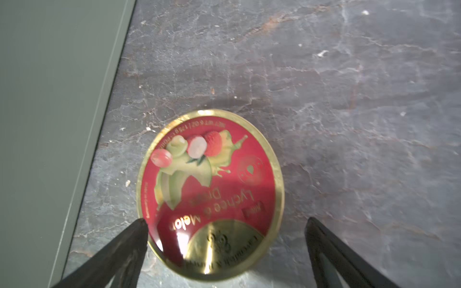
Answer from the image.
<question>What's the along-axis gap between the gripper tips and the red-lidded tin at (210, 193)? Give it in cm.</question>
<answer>1.3cm</answer>
